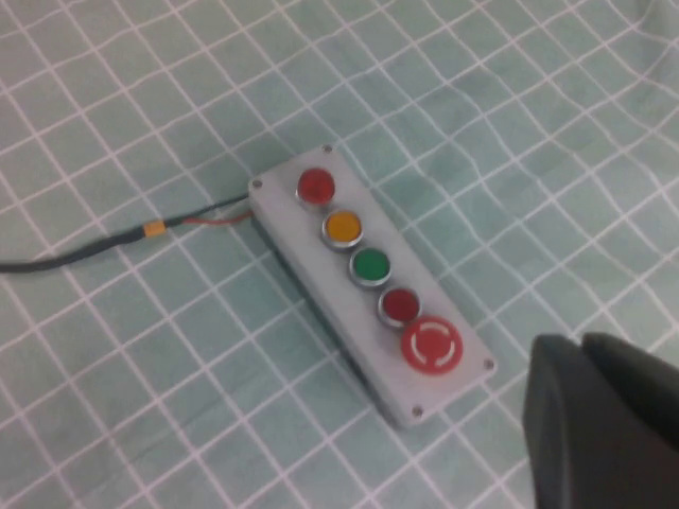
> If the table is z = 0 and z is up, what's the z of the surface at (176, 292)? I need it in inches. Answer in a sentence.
It's 0.0 inches up.
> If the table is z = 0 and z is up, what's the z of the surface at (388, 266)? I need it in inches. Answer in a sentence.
It's 3.1 inches up.
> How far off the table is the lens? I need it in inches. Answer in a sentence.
The camera is at 18.5 inches.
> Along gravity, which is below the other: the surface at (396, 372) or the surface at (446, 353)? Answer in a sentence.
It's the surface at (396, 372).
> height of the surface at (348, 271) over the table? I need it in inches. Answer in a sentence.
It's 2.8 inches up.
